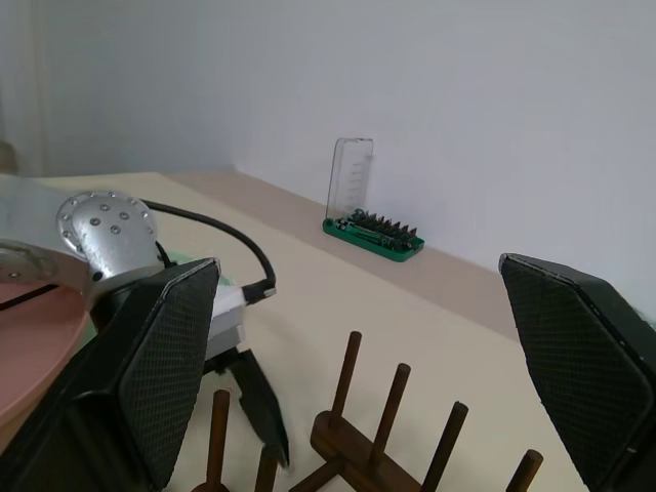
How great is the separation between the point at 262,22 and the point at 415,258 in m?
0.571

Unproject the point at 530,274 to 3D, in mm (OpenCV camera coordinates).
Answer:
(46, 6, 88)

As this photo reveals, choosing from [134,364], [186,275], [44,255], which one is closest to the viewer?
[134,364]

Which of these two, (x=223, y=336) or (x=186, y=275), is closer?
(x=186, y=275)

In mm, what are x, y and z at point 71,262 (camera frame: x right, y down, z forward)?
(-136, 10, 219)

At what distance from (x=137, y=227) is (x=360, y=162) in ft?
1.761

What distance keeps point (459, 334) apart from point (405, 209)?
32.1 cm

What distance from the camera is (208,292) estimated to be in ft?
0.308

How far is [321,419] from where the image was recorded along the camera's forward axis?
0.279m

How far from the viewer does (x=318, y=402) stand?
1.044ft

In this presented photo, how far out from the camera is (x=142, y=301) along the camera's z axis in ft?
0.233

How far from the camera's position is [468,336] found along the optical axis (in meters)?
0.454

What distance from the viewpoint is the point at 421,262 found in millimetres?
639

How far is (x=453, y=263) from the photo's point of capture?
2.153 ft

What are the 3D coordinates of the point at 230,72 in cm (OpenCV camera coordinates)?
(-20.3, -38.2, 89.5)

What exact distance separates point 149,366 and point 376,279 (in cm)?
50.1

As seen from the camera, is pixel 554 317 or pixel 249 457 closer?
pixel 554 317

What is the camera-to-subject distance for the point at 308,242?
2.069 feet

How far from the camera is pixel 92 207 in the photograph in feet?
0.766

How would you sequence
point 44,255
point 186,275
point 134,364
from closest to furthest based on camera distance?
point 134,364 < point 186,275 < point 44,255

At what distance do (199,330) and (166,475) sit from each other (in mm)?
28

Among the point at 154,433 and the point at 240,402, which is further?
the point at 240,402
